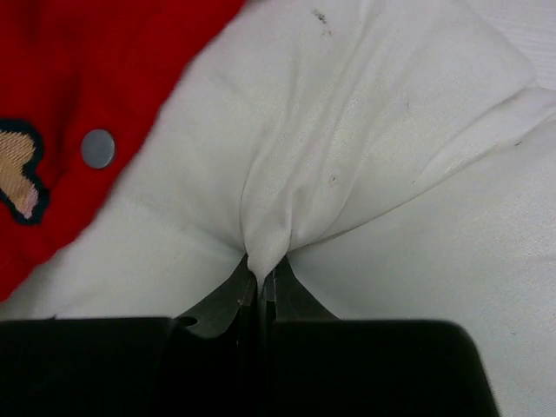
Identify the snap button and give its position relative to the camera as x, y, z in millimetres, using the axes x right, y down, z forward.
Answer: [-79, -27, 148]
